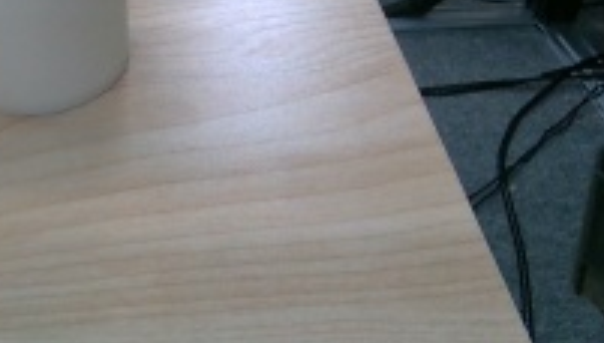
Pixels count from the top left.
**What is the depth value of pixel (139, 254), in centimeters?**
It's about 15.4 centimeters away.

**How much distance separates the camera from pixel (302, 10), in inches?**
Looks like 9.3 inches.

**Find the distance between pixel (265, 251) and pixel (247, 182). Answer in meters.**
I'd say 0.023 meters.

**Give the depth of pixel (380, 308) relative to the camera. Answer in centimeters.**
Looks like 15.0 centimeters.

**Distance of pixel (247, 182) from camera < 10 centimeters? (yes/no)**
No.

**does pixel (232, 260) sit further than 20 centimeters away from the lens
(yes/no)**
No.

